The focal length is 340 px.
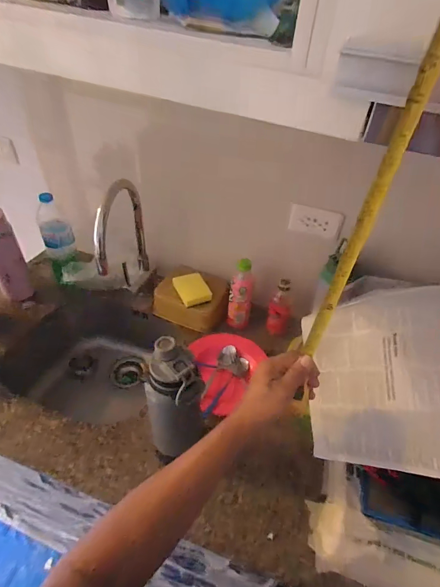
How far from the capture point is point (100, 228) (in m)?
0.667

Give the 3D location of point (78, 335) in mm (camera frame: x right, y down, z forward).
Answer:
(-419, 126, 1037)

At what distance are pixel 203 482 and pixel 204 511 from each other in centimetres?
23.1

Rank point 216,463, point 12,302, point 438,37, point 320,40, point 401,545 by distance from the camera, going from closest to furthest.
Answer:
point 438,37, point 320,40, point 216,463, point 401,545, point 12,302

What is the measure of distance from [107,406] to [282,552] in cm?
64.9

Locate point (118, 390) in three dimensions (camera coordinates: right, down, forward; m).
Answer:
(-0.309, 0.296, 1.054)

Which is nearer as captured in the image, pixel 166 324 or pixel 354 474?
pixel 354 474

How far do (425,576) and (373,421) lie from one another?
0.243m

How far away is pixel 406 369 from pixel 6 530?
5.187 feet

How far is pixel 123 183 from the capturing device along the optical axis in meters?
0.722

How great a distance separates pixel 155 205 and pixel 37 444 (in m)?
0.653

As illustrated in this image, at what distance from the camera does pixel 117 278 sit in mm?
1064

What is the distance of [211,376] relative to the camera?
78.3 cm

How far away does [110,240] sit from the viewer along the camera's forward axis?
1.022m

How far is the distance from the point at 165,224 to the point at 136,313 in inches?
11.47

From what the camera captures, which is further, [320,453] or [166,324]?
[166,324]

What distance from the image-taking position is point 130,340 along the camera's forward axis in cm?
108.3

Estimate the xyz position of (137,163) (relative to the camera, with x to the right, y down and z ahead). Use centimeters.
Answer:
(-32.1, -51.1, 135.3)

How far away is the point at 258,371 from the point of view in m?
0.480

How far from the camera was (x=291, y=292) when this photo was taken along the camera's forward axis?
868 millimetres

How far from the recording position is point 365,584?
0.545m

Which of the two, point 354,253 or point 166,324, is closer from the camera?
point 354,253

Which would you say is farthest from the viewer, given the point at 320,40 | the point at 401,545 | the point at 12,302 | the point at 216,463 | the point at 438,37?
the point at 12,302
